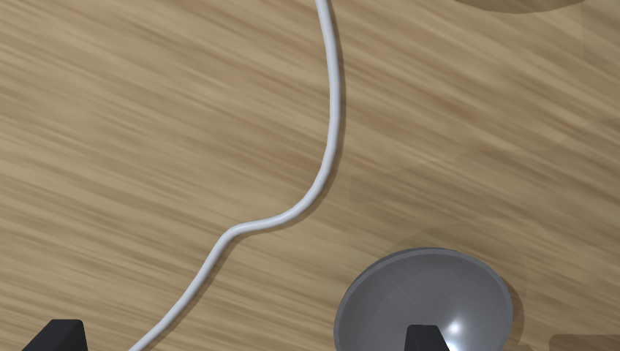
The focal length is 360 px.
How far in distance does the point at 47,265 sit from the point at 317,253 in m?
0.172

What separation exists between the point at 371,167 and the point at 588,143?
5.12 inches

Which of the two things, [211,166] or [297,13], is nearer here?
[297,13]

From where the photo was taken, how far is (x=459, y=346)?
240 millimetres

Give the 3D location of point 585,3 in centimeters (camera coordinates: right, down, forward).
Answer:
(14.5, -9.1, 19.1)

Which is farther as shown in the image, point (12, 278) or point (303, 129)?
point (12, 278)

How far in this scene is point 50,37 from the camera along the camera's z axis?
0.617ft

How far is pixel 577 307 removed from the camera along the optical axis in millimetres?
254

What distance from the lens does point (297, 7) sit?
187 millimetres

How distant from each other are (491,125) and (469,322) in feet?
0.425

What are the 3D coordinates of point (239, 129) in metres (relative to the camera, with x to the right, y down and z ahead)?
(-0.040, -0.026, 0.206)

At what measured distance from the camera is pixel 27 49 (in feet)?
0.622

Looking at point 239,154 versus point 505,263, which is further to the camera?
point 505,263

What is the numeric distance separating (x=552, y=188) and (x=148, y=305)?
0.271 m

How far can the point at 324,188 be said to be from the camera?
0.720 feet

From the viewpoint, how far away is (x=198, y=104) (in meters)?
0.201

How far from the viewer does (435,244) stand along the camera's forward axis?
234 millimetres

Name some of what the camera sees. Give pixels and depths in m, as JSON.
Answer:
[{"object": "bowl", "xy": [425, 299], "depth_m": 0.243}]
